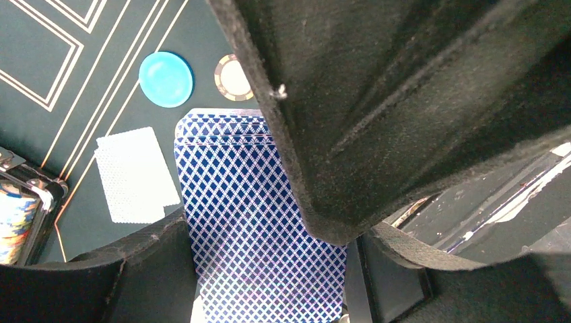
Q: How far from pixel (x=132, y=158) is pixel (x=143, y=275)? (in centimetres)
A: It comes to 26.3 centimeters.
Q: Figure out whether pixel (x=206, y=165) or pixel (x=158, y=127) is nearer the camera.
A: Should be pixel (x=206, y=165).
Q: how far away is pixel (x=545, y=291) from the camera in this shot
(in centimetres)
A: The depth is 3.6 centimeters.
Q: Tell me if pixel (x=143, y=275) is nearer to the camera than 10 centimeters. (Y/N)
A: Y
